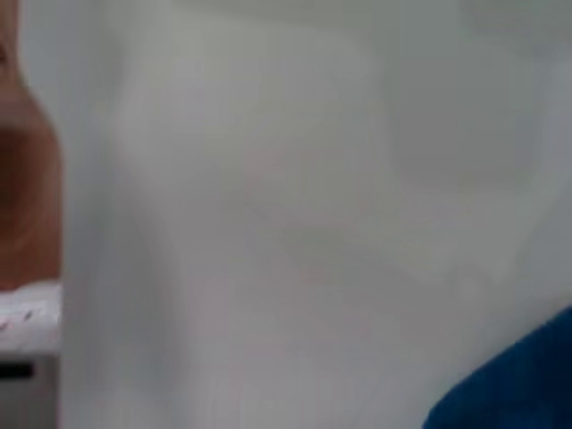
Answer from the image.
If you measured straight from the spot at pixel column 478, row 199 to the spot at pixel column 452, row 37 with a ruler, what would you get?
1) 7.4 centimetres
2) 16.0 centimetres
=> 1) 7.4 centimetres
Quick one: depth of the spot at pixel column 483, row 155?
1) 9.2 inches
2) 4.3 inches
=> 1) 9.2 inches
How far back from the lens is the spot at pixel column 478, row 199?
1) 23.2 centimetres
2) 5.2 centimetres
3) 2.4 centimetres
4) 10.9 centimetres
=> 1) 23.2 centimetres
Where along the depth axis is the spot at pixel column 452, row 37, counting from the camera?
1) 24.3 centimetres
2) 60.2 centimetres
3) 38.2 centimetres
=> 1) 24.3 centimetres
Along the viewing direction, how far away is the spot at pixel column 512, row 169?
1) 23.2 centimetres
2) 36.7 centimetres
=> 1) 23.2 centimetres
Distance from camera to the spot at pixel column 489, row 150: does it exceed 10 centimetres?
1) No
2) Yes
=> 2) Yes
